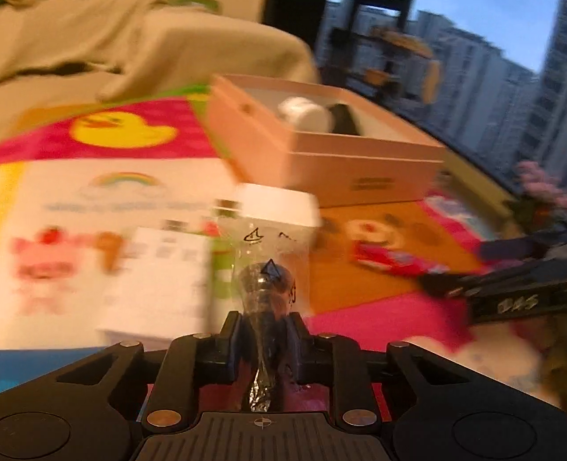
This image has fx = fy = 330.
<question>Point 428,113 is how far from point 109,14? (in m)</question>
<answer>About 2.301 metres apart.</answer>
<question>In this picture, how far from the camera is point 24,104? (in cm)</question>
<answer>Around 53.4 centimetres.</answer>
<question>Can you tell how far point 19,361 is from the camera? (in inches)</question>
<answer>Estimated at 4.4 inches.</answer>
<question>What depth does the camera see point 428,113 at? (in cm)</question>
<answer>Roughly 232.5 centimetres from the viewpoint.</answer>
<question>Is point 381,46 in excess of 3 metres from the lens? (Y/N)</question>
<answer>N</answer>
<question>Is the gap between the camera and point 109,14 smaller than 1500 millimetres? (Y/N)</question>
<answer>Y</answer>
